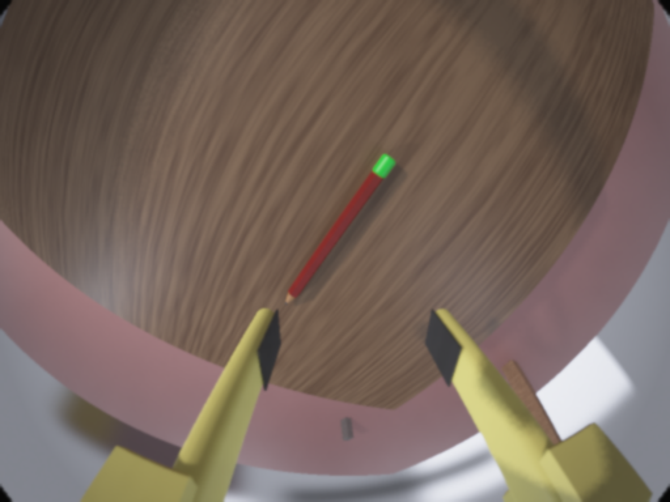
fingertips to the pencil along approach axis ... 65 millimetres
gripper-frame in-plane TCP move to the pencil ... 4 millimetres to the left, then 36 millimetres up
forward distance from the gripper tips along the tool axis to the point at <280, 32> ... 38 millimetres
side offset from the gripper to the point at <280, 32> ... 40 millimetres to the left
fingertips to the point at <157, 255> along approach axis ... 68 millimetres
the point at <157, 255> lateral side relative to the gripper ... Left
